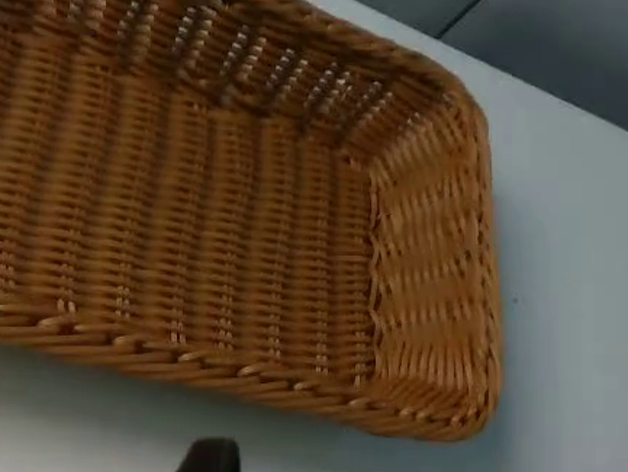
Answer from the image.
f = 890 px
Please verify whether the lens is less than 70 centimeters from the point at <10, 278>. Yes
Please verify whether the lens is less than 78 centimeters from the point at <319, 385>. Yes
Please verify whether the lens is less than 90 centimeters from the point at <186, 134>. Yes
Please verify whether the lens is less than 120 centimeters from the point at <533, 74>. Yes
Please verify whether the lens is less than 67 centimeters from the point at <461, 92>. Yes
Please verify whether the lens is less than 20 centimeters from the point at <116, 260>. No
